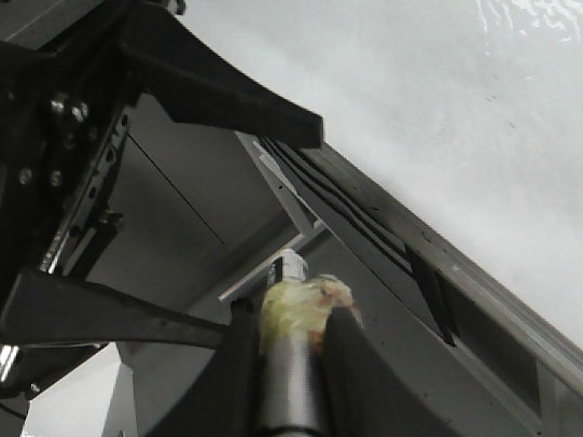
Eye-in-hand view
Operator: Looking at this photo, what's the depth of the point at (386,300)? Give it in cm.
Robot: 128.9 cm
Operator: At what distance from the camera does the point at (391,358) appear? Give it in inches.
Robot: 47.4 in
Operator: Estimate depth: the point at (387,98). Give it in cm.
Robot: 34.4 cm
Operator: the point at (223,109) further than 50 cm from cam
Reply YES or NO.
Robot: NO
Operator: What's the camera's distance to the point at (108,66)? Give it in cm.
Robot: 19.1 cm
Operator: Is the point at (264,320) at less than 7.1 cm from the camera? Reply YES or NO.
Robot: NO
